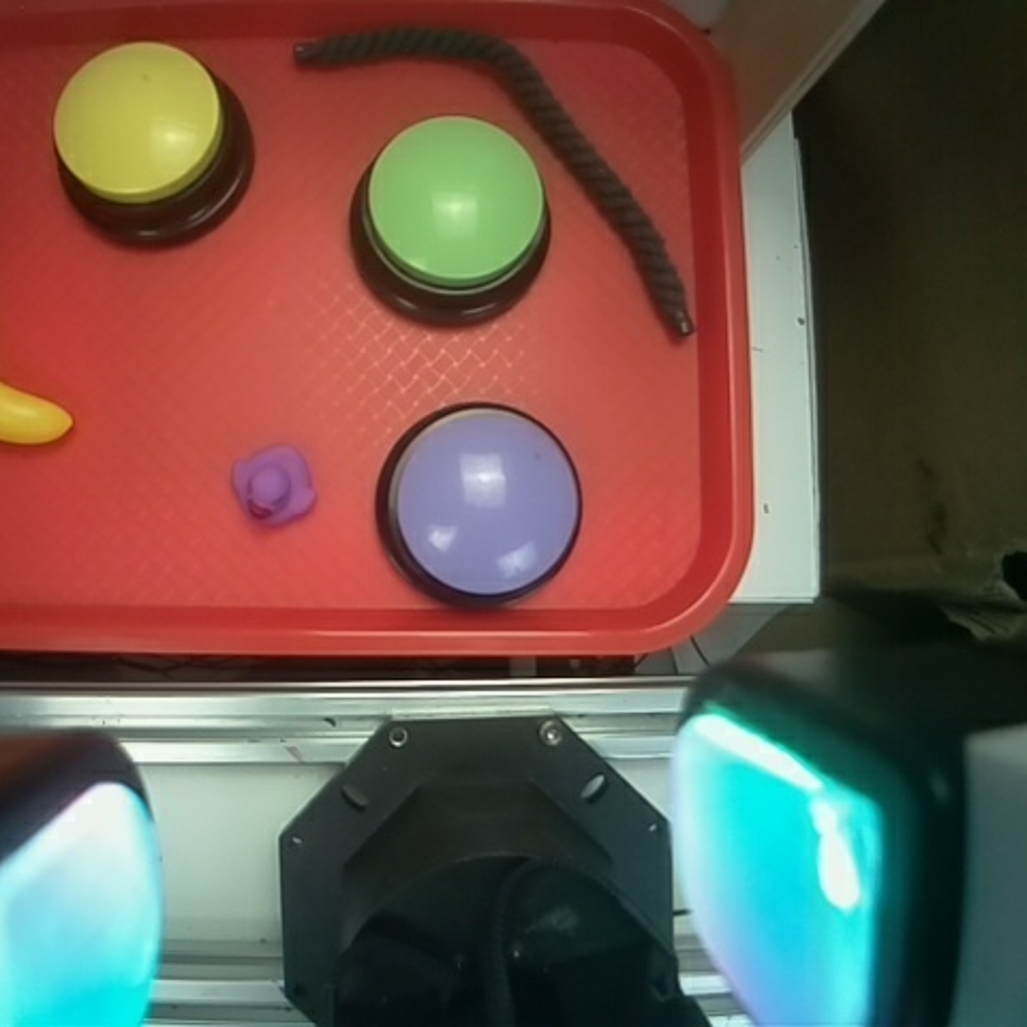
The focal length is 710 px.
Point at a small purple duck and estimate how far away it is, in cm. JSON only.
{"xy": [274, 484], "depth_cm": 28.9}
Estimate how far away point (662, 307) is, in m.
0.312
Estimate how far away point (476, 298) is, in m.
0.295
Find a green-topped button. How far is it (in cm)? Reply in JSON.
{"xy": [452, 210], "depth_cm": 28.2}
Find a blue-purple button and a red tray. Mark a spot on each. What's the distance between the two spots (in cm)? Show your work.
Blue-purple button: pixel (482, 503), depth ≈ 27.5 cm
Red tray: pixel (195, 578), depth ≈ 29.9 cm
Offset across the image ≈ 12.3 cm
Depth offset = 29.9 - 27.5 = 2.4 cm
Straight-line distance = √(offset across the image² + depth offset²) = √(12.3² + 2.4²) = 12.5 cm
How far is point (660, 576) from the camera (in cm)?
30.6
